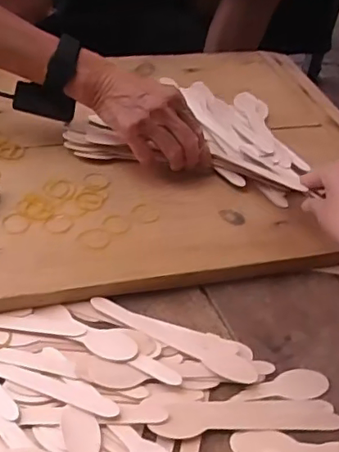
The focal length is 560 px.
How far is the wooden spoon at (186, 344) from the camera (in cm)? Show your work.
Opposite edges: (93, 297), (254, 383)
Real size across the line of sight ≈ 16.0 cm
Apparent size = √((254 - 93)² + (383 - 297)²) = 183 px
Distance = focal length × real size / apparent size = 560 × 16.0 / 183 = 49.0 cm
